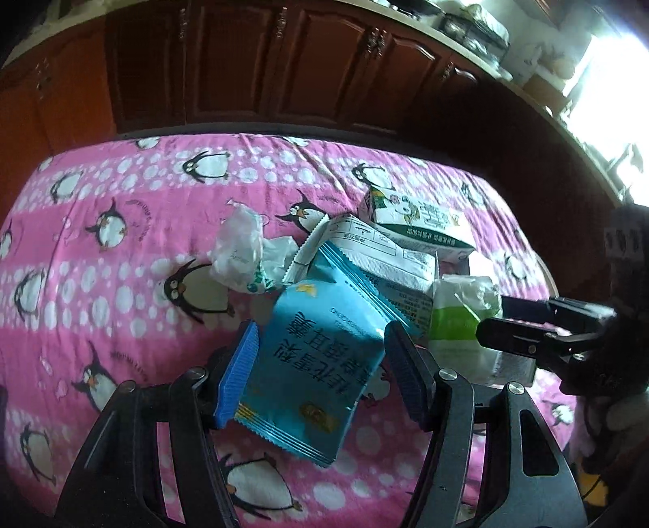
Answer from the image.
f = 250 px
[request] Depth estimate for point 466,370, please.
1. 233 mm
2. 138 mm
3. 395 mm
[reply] 2
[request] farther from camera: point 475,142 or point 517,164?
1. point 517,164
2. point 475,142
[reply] 2
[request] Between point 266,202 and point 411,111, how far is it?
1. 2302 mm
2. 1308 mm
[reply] 2
